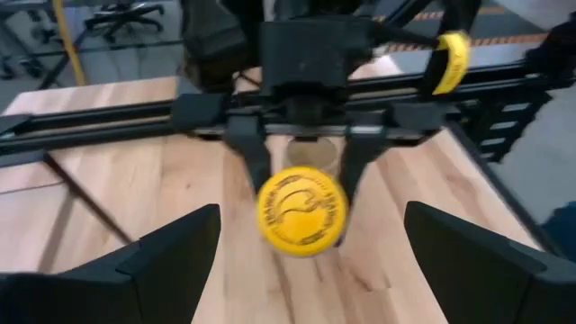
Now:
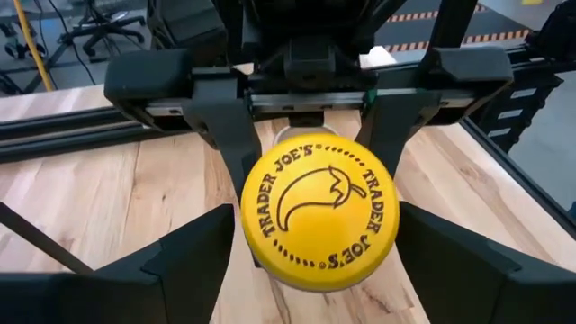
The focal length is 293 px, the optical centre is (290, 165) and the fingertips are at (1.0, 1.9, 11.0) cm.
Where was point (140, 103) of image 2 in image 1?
[192, 128]
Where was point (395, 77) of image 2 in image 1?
[369, 117]
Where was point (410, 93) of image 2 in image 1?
[373, 133]
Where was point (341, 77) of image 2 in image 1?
[328, 118]
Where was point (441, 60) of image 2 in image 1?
[394, 114]
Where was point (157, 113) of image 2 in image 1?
[200, 132]
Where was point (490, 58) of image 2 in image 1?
[427, 115]
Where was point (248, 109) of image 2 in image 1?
[263, 136]
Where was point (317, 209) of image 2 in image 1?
[297, 213]
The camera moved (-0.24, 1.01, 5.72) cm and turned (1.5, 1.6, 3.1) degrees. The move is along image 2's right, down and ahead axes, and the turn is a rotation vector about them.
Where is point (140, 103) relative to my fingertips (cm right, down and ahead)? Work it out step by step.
Same point in image 1: (192, 128)
Lens distortion: small
Corrected for the turn = (192, 128) rotated by (-1.5, -1.6, -3.1) degrees = (181, 141)
Parallax in x = 181 − 140 = 41 px
Pixels from centre = 181 − 290 = -109 px
Depth = (focal length × move right − pixels from centre × move ahead) / parallax = (293 × (-0.24) − (-109) × 5.72) / 41 = (-70.32 − (-623.48)) / 41 = 553.16 / 41 = 13.5 cm
Right of the camera = (x − centre x) × depth / focal length = (140 − 290) × 13.5 / 293 = -6.9 cm
Down from the camera = (y − centre y) × depth / focal length = (103 − 165) × 13.5 / 293 = -2.9 cm
Offset = (right, down, depth) − fingertips = (-6.9, -2.9, 13.5) − (1.0, 1.9, 11.0) = (-7.9, -4.8, 2.5) cm
Between the fingers? no
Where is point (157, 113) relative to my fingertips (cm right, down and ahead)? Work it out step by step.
Same point in image 1: (200, 132)
Lens distortion: small
Corrected for the turn = (200, 132) rotated by (-1.5, -1.6, -3.1) degrees = (190, 145)
Parallax in x = 190 − 157 = 33 px
Pixels from centre = 190 − 290 = -100 px
Depth = (focal length × move right − pixels from centre × move ahead) / parallax = (293 × (-0.24) − (-100) × 5.72) / 33 = (-70.32 − (-572)) / 33 = 501.68 / 33 = 15.2 cm
Right of the camera = (x − centre x) × depth / focal length = (157 − 290) × 15.2 / 293 = -6.9 cm
Down from the camera = (y − centre y) × depth / focal length = (113 − 165) × 15.2 / 293 = -2.7 cm
Offset = (right, down, depth) − fingertips = (-6.9, -2.7, 15.2) − (1.0, 1.9, 11.0) = (-7.9, -4.6, 4.2) cm
Between the fingers? no
